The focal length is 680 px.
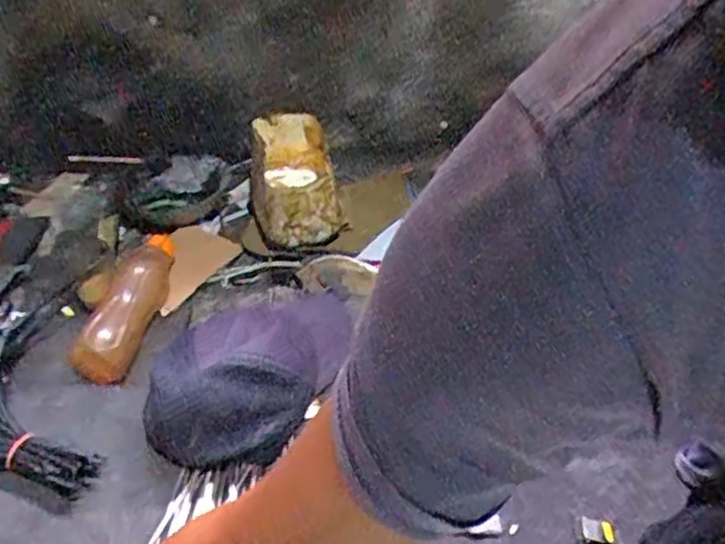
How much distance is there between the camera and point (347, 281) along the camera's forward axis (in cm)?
86.6

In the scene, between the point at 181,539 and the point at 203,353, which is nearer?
the point at 181,539

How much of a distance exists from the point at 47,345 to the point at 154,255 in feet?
0.554

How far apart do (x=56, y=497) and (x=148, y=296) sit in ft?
0.805

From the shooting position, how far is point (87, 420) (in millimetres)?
741

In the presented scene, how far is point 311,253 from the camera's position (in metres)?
0.929

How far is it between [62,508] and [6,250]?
466 millimetres

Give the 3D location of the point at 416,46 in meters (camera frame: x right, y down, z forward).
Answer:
(0.079, -0.336, 1.026)

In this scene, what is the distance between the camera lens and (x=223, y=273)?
3.037 feet

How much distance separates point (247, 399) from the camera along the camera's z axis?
2.210ft

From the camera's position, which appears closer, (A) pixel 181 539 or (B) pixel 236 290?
(A) pixel 181 539

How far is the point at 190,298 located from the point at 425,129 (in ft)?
1.495

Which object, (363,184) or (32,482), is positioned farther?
(363,184)

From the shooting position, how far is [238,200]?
3.446 ft

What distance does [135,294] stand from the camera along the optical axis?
0.785m

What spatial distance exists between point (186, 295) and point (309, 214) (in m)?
0.193

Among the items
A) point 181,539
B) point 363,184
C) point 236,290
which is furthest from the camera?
point 363,184

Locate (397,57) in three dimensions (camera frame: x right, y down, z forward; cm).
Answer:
(5.2, -32.0, 102.7)

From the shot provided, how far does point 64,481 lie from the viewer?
66.2cm

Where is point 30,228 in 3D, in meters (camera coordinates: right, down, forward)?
(-0.517, -0.067, 1.032)

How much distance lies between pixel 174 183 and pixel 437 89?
0.424 meters

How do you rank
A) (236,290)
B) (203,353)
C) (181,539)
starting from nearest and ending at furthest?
(181,539)
(203,353)
(236,290)

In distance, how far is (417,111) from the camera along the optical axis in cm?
104.6
